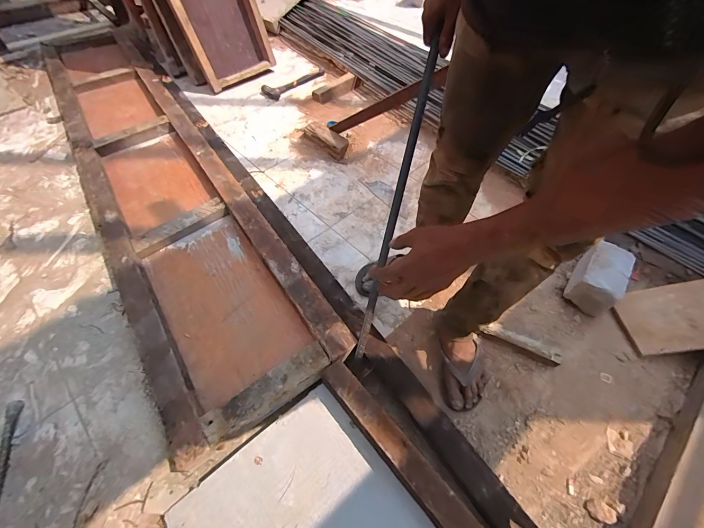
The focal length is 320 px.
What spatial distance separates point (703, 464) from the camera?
0.62 metres

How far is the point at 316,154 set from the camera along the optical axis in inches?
50.53

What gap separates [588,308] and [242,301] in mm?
956

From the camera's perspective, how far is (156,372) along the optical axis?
690 millimetres

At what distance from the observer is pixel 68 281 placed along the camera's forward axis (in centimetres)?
87.5

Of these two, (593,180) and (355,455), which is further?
(355,455)

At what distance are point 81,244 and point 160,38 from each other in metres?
1.25

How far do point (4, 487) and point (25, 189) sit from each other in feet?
3.04

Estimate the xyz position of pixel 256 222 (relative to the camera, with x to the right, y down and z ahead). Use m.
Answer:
(-0.278, -0.120, 0.934)

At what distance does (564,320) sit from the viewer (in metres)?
0.89

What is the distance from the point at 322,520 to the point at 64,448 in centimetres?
54.8

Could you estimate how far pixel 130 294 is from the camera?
2.587 feet

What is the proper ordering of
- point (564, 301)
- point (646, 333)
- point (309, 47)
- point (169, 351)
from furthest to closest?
point (309, 47) → point (564, 301) → point (646, 333) → point (169, 351)

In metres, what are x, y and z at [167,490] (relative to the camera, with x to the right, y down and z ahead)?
(-0.348, 0.426, 0.600)

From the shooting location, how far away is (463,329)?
0.74 meters

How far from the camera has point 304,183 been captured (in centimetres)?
120.1

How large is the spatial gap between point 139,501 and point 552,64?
103.0cm

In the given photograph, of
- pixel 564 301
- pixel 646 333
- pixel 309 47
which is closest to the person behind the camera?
pixel 646 333

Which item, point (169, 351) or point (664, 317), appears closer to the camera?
point (169, 351)

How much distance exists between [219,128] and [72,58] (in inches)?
39.11

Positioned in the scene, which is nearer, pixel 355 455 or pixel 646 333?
pixel 355 455

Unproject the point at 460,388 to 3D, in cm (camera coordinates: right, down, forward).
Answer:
(25.6, 29.4, 75.2)

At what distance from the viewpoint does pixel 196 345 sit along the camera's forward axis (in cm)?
77.2
